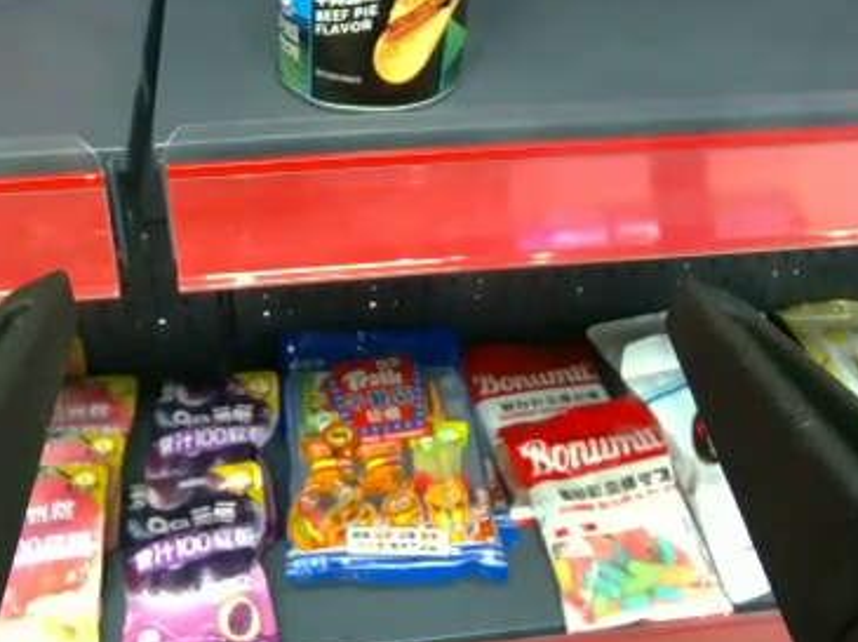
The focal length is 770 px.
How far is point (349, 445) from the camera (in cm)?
61.5
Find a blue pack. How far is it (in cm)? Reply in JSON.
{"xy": [391, 513], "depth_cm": 57.7}
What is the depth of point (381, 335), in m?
0.69
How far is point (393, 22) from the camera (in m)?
0.23
